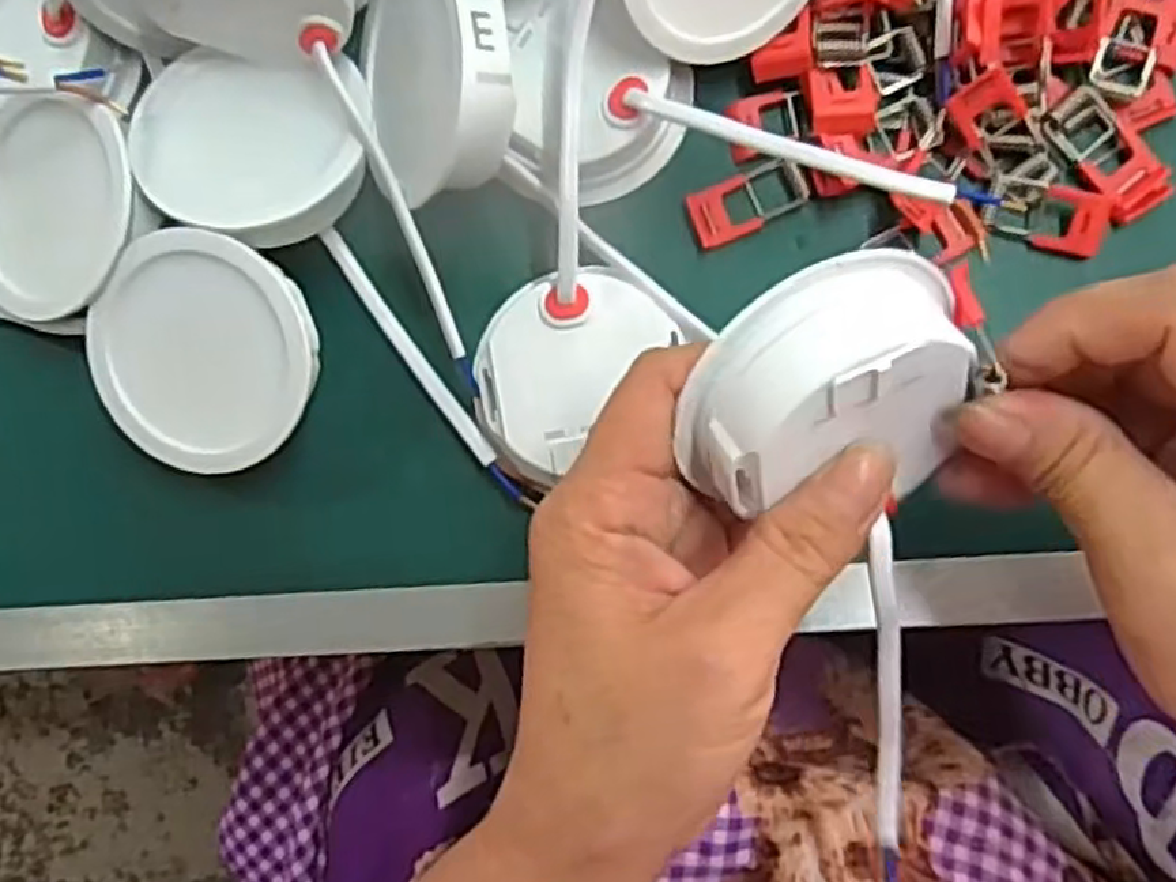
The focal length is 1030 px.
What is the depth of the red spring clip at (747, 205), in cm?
32.1
